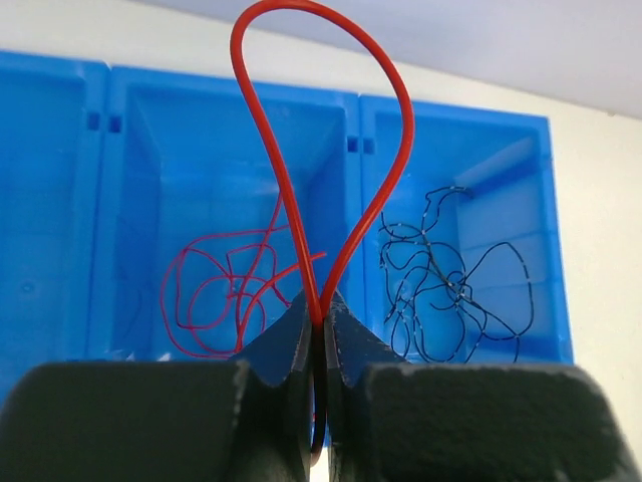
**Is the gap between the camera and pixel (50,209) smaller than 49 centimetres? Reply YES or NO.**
YES

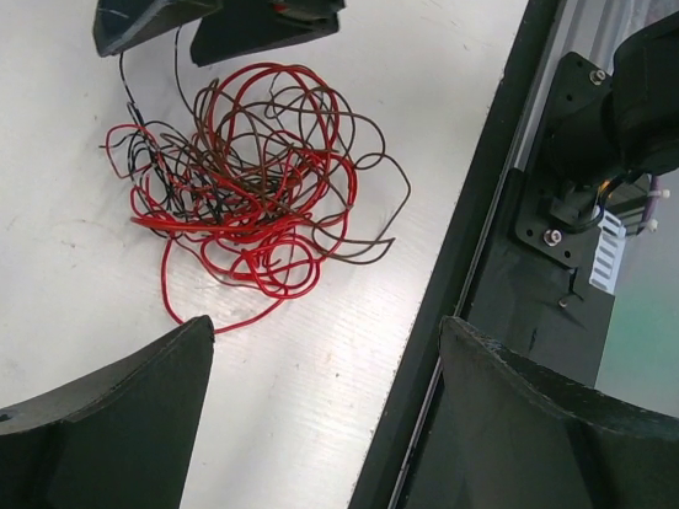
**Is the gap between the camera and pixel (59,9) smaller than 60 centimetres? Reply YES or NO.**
YES

